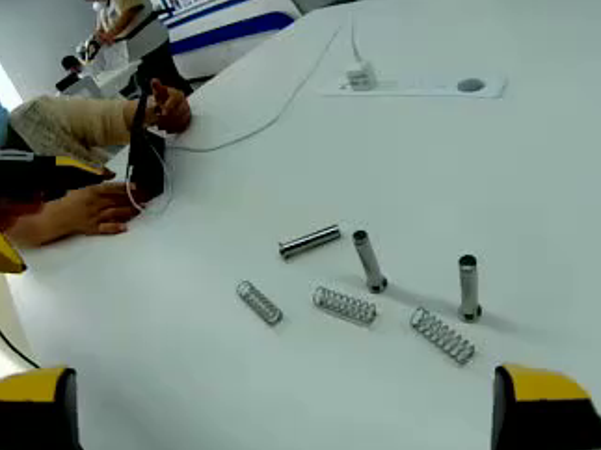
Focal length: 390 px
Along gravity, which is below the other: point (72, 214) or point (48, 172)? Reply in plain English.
Point (72, 214) is lower.
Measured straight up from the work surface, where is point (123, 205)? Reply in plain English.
Its height is 1.6 centimetres.
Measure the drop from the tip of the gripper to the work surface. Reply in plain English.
The drop is 12.5 centimetres.
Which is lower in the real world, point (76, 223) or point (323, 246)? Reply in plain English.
It's point (323, 246).
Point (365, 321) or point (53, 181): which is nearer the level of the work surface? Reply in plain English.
It's point (365, 321).
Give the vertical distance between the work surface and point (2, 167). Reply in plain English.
Its height is 20.0 centimetres.
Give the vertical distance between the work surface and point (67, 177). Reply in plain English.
It's 15.5 centimetres up.
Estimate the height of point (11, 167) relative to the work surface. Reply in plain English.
Its height is 19.4 centimetres.
